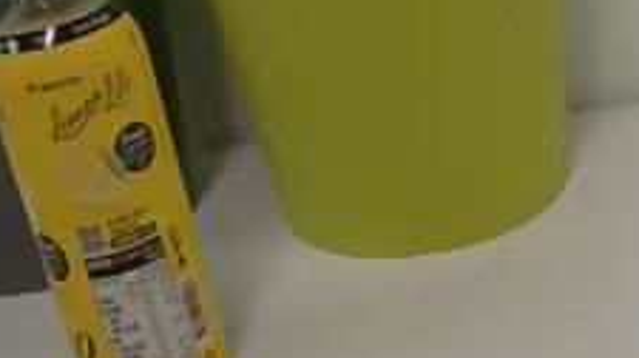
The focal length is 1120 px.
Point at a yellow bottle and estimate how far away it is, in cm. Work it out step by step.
Position in the image: (78, 106)
Endpoints: (19, 187), (168, 140)
Span in the image = √((168 - 19)² + (187 - 140)²) = 156 px
Actual span ≈ 5.9 cm
Distance = focal length · actual span / span in the image = 1120 · 5.9 / 156 = 42.4 cm
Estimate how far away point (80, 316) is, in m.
0.447
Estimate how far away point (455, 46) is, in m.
0.511
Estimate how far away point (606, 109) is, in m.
0.687
